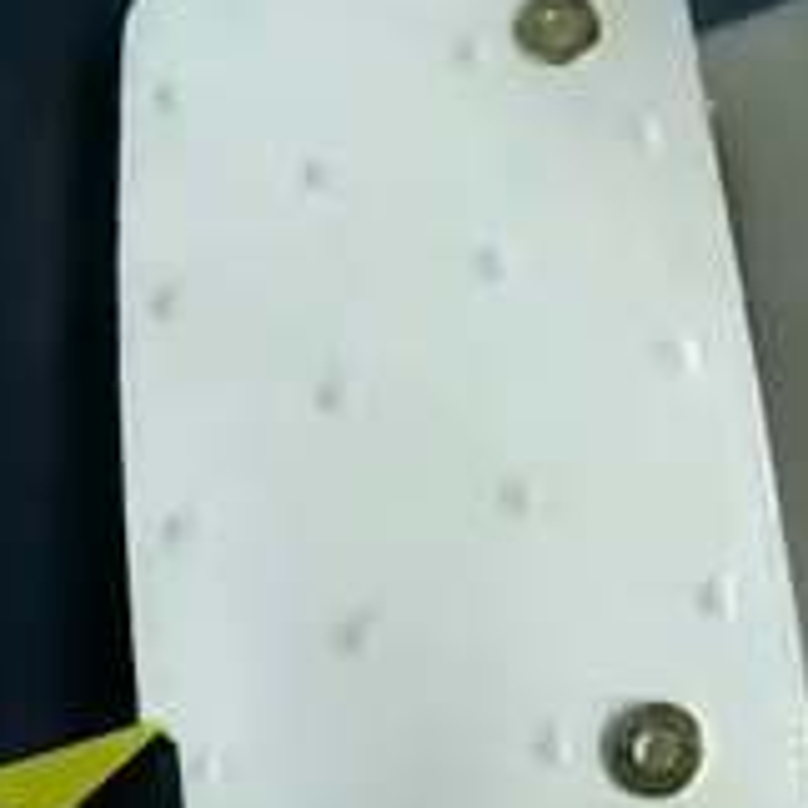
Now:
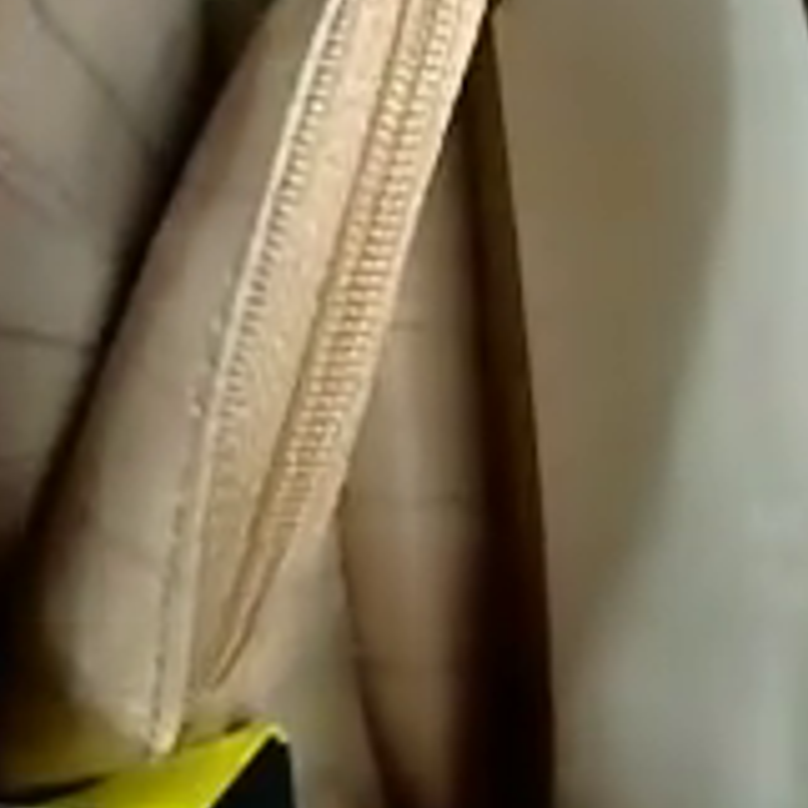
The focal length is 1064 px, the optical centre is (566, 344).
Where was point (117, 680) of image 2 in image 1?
[403, 509]
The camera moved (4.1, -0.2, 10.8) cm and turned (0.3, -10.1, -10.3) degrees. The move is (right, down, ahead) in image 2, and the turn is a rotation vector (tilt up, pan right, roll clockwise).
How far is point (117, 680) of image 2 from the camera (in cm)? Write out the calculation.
Same point in image 1: (403, 509)
Lens distortion: too large to triangulate
Depth by eye ≈ 8.9 cm
